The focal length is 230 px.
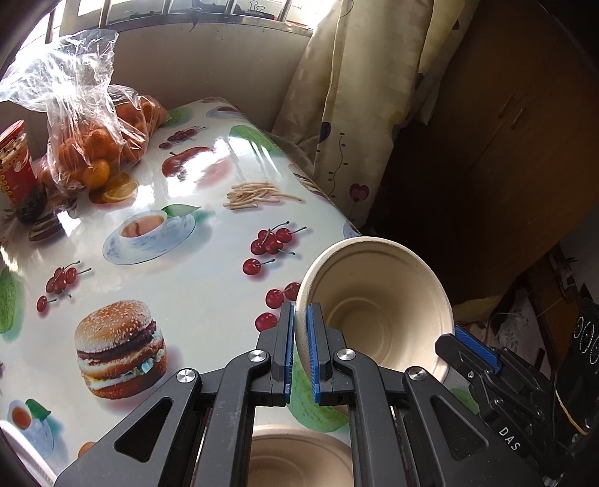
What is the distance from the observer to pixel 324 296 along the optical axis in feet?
0.534

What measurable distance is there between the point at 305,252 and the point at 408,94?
358 millimetres

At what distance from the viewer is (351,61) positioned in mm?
290

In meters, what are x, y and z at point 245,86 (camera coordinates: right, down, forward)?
(-0.131, -0.410, 0.456)

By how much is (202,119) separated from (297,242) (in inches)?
11.74

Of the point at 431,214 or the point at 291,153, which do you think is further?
the point at 431,214

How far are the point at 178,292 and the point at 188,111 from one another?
36.6 centimetres

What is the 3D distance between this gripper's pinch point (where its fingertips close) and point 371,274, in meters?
0.075

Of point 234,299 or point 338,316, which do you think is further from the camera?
point 234,299

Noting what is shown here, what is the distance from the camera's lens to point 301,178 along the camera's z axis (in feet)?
1.023

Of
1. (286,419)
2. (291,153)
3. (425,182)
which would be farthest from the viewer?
(425,182)

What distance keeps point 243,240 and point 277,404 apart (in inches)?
7.35

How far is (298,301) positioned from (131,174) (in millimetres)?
287

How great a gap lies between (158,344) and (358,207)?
445 millimetres

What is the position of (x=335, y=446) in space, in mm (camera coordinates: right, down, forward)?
(24, 124, 105)

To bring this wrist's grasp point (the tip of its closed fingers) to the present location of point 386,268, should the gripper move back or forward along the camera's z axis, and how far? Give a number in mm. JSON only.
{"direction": "forward", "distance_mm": 42}

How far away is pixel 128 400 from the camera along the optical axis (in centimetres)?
11.6

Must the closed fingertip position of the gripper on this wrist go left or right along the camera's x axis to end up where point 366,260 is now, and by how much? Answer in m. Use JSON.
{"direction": "right", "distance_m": 0.052}

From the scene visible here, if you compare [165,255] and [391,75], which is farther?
[391,75]

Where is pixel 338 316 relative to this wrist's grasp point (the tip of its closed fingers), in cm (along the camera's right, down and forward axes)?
(3.2, 1.8, 4.6)

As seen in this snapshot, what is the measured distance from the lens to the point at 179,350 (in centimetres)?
15.8

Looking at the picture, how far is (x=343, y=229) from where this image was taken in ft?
0.910

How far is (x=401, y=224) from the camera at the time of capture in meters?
0.854

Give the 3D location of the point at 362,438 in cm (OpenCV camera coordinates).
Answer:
(1.7, 4.9, 4.3)

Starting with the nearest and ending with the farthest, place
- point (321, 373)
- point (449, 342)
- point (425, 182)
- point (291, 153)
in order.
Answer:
point (321, 373)
point (449, 342)
point (291, 153)
point (425, 182)

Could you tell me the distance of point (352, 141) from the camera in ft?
1.295

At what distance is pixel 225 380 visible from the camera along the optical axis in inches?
2.57
